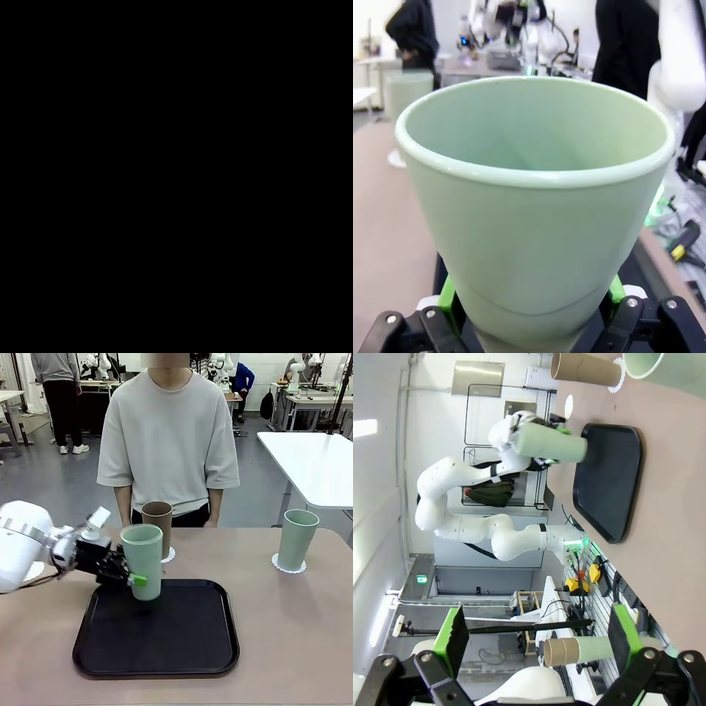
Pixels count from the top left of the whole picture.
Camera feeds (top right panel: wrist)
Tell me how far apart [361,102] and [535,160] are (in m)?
1.11

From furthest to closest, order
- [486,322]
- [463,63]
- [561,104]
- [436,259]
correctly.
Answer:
[463,63]
[436,259]
[561,104]
[486,322]

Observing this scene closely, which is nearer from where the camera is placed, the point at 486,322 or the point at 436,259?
the point at 486,322

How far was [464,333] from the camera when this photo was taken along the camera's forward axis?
0.705ft

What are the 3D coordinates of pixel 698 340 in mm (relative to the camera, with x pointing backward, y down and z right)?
(-66, 55, 59)

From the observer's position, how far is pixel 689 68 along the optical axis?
46.4 cm

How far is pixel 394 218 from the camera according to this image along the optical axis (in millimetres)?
343

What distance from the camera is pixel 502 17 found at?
1.940ft

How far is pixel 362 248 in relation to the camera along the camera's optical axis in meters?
0.28

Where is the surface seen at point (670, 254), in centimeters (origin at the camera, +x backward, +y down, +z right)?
(-49.5, 16.2, 30.0)

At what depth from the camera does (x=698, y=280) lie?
481 millimetres

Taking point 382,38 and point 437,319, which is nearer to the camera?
point 437,319

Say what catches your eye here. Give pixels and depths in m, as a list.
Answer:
- cup (534, 199): 0.048 m

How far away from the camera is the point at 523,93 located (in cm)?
10.8

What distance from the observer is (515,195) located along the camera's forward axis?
0.05 metres

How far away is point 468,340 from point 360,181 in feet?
1.13

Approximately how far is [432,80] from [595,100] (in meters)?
0.41

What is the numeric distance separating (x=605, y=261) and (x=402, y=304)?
0.815 feet
